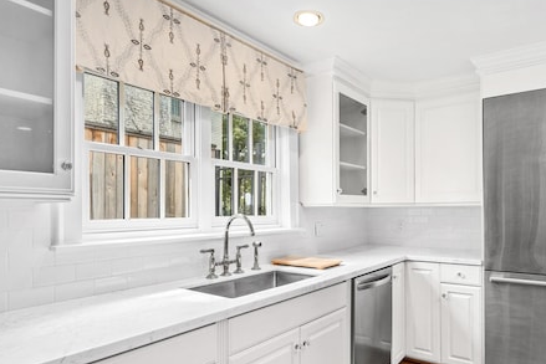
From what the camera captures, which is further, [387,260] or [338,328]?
[387,260]

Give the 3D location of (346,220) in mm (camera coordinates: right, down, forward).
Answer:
(715, 375, 3531)

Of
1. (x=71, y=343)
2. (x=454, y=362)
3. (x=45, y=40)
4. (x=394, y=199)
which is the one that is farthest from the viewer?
(x=394, y=199)

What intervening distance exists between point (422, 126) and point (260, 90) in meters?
1.58

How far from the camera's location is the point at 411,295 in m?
2.88

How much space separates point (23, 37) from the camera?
4.44 feet

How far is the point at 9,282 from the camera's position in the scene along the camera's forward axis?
5.00 feet

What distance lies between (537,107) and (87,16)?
2.65m

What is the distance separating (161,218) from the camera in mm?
2202

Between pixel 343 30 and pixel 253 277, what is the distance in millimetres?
1636

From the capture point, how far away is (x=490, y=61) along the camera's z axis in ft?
8.59

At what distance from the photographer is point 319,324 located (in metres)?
1.98

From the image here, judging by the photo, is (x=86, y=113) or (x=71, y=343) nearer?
(x=71, y=343)

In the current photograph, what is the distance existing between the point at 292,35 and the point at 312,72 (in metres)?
0.50

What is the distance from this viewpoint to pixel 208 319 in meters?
1.40

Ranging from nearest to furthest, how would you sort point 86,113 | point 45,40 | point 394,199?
point 45,40 → point 86,113 → point 394,199

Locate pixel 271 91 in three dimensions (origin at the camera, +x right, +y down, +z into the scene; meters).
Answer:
(0.00, -0.62, 2.65)

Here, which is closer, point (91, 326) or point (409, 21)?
point (91, 326)

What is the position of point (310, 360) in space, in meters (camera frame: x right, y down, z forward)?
(0.20, 0.95, 1.90)

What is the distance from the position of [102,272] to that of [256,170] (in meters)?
1.30

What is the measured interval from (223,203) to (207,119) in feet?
1.80

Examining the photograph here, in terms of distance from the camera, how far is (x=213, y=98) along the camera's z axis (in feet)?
7.35

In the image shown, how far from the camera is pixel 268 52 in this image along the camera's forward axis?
2.63 metres
